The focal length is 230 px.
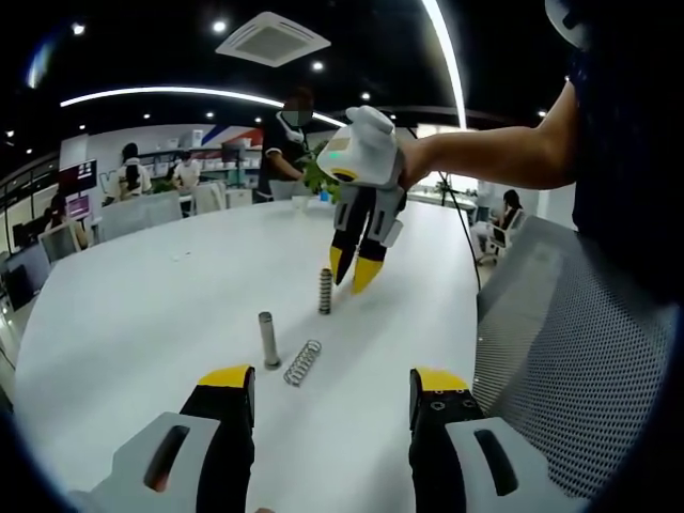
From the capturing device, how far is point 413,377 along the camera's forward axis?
0.099m

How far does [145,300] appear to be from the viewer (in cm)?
26.3

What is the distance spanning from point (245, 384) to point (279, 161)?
1.494 meters

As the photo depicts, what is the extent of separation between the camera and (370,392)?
0.567 ft

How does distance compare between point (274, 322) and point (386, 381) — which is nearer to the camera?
point (386, 381)

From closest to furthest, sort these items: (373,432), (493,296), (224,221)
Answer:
(373,432)
(493,296)
(224,221)

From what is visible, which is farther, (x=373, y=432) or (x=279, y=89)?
(x=279, y=89)

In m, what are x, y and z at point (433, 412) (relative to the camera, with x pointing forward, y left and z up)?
(0.068, -0.036, -0.057)

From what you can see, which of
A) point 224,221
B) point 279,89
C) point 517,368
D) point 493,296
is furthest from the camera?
point 279,89

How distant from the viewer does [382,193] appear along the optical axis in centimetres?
23.8

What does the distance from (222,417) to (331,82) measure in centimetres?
457.9

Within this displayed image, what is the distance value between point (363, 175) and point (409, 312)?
0.189 metres

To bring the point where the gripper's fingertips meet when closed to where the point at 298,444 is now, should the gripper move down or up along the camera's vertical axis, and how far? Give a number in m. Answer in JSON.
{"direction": "down", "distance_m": 0.070}

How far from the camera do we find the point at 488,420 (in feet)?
0.173

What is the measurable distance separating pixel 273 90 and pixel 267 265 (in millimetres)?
4418

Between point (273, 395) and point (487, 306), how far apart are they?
0.336 meters

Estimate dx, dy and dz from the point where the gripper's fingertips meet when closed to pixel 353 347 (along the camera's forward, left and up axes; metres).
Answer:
(0.113, -0.012, -0.030)

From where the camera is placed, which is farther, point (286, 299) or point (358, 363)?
point (286, 299)

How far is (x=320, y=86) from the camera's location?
325.0 cm

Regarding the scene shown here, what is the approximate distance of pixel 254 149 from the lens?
382.8 centimetres

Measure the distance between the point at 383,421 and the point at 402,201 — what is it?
21.2 cm

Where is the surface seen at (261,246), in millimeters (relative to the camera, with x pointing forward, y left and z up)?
(532, 190, 45)

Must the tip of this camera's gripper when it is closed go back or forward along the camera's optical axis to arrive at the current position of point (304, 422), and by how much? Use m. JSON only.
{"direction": "forward", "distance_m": 0.026}

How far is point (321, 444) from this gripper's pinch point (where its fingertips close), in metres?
0.073

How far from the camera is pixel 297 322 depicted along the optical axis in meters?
0.266

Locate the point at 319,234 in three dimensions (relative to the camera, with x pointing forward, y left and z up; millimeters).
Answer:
(655, 58, 87)

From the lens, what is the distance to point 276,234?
64.5 cm
